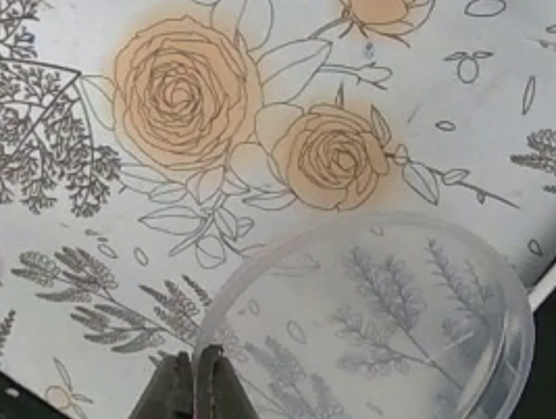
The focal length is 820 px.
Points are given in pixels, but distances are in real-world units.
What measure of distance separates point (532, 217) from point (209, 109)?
0.083 m

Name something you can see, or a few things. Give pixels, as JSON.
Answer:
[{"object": "clear round lid", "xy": [371, 355]}]

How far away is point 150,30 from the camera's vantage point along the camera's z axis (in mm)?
208

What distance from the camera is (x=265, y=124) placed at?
207 millimetres

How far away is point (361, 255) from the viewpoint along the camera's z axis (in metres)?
0.207

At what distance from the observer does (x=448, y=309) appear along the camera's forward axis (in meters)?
0.201

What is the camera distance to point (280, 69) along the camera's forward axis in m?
0.203

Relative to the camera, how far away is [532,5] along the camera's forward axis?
0.610 ft

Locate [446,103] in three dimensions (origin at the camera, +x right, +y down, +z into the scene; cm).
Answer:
(3.9, -2.4, 19.6)

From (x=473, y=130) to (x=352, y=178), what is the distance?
3.0cm

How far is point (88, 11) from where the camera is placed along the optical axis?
0.691 feet

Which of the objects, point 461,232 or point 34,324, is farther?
point 34,324

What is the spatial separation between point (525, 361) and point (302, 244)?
60 mm

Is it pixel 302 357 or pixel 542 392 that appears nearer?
pixel 542 392

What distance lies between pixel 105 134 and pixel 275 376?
0.260ft

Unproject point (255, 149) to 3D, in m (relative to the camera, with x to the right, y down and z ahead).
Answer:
(-0.006, -0.015, 0.210)

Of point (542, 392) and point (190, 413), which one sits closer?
point (190, 413)

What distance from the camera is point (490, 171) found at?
198 millimetres
